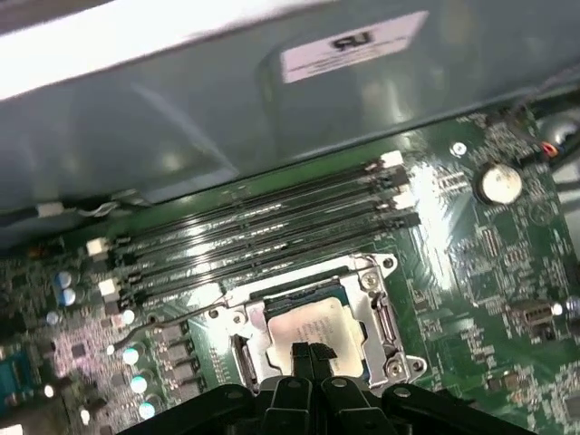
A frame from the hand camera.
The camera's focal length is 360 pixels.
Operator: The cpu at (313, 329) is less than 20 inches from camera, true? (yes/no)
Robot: yes
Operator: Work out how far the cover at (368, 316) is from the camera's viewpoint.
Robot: approx. 7.1 inches
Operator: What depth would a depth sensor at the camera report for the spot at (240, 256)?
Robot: approx. 7.4 inches
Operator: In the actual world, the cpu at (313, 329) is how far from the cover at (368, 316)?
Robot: approx. 1.1 inches
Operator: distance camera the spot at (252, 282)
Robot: approx. 7.4 inches
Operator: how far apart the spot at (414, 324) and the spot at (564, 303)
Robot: approx. 3.1 inches
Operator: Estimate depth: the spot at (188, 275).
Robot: approx. 7.4 inches
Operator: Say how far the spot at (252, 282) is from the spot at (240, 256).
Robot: approx. 0.6 inches
